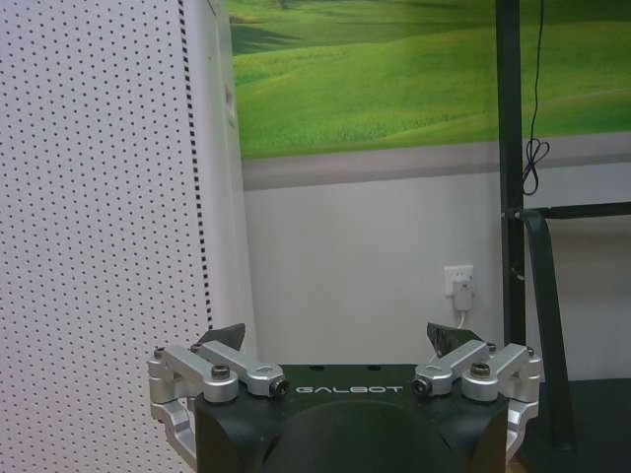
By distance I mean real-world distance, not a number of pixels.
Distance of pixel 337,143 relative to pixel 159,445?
79.6 cm.
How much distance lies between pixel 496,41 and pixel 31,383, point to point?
118.9 cm.
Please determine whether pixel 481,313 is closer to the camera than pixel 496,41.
No.
